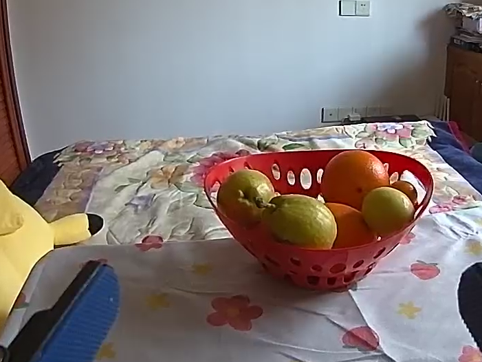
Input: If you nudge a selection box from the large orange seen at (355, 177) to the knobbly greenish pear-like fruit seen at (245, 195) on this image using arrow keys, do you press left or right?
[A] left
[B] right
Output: [A] left
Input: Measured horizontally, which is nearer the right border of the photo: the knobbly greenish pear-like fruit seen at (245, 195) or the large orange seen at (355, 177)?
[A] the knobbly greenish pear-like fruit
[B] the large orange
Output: [B] the large orange
